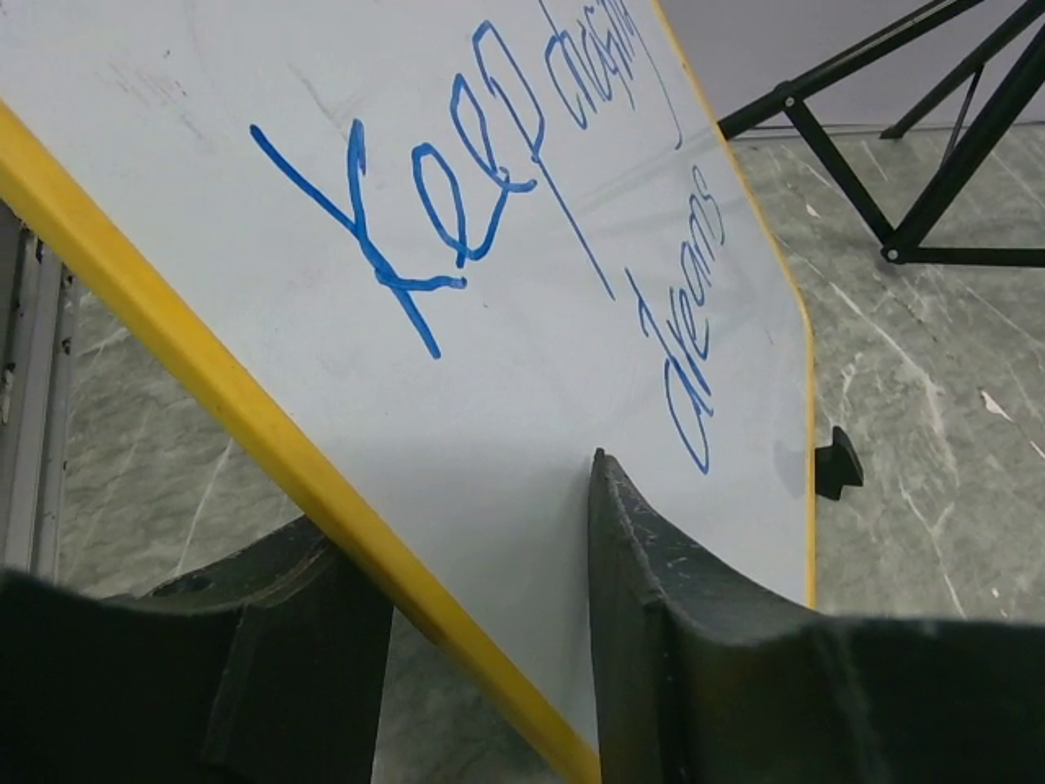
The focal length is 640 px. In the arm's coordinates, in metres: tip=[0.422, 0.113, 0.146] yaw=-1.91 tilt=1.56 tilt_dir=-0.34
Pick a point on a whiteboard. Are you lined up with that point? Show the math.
Whiteboard: at (448, 245)
Going straight down, the gripper lands at: (495, 471)
Gap right in the image ≈ -0.013 m
Gap up in the image ≈ 0.026 m
Image right, in the arm's axes = (cos(yaw), sin(yaw)) = (cos(-1.91), sin(-1.91)) = (-0.333, -0.943)
Image up, in the arm's axes = (-sin(yaw), cos(yaw)) = (0.943, -0.333)
Move = gap right * image right + gap up * image up = -0.013 * (-0.333, -0.943) + 0.026 * (0.943, -0.333) = (0.029, 0.004) m
Goal = tip + move = (0.422, 0.113) + (0.029, 0.004) = (0.451, 0.117) m
Length of the move = sqrt(0.029^2 + 0.004^2) = 0.029 m
Lined up (within 0.02 m)? 0.029 >= 0.02, so no
